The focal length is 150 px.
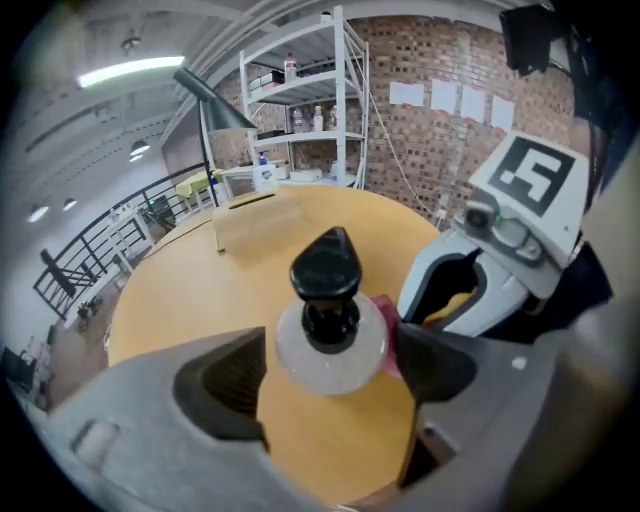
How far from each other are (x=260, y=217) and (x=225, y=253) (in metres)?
0.130

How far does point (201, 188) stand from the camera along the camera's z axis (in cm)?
165.9

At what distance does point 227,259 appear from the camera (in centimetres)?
32.3

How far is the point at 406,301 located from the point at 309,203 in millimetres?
520

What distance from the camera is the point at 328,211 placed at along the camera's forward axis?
0.492m

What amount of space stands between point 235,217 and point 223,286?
0.172m

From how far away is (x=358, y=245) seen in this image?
345 mm

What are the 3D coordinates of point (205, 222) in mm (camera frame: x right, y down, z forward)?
(-469, -122, 486)

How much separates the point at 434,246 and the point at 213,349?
171 mm

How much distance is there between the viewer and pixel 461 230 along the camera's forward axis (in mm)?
99

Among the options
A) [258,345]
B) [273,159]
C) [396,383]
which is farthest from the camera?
[273,159]

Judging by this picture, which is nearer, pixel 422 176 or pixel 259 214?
pixel 259 214

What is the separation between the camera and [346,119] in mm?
1174

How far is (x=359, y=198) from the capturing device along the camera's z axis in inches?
22.80

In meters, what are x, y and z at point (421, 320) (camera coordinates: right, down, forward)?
(0.079, 0.055, 0.106)

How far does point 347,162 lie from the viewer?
144.3cm

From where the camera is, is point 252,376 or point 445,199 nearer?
point 252,376

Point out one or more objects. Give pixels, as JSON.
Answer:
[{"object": "black pump", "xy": [324, 265]}, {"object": "clear bottle", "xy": [331, 351]}]
